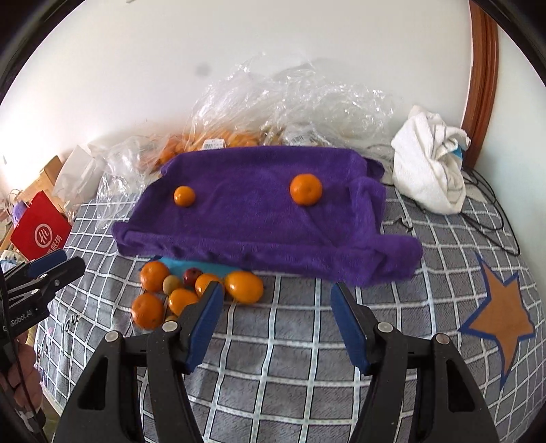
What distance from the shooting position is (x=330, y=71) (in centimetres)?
33.4

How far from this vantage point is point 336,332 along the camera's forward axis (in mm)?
177

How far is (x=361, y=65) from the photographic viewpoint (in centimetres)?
31.5

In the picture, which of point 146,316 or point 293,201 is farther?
point 293,201

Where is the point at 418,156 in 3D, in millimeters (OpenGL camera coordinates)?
(206, 111, -242)

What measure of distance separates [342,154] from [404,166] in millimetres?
104

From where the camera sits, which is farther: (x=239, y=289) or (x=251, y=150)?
(x=251, y=150)

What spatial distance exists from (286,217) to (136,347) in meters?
0.230

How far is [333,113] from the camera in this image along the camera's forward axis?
0.353 m

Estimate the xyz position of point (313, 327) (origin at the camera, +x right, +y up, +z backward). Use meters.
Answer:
(0.035, -0.090, -0.182)

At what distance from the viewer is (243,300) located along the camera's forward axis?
195mm

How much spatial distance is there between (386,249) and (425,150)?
0.603ft

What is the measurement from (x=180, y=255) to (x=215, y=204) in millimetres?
97

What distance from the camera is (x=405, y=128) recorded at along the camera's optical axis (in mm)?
283

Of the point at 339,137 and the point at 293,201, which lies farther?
the point at 339,137

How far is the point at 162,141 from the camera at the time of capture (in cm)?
38.6

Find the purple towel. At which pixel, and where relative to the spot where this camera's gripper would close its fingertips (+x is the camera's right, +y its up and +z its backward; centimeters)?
(259, 218), offset (-2.4, 5.5, -14.7)

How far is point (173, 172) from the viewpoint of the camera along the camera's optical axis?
1.110 ft
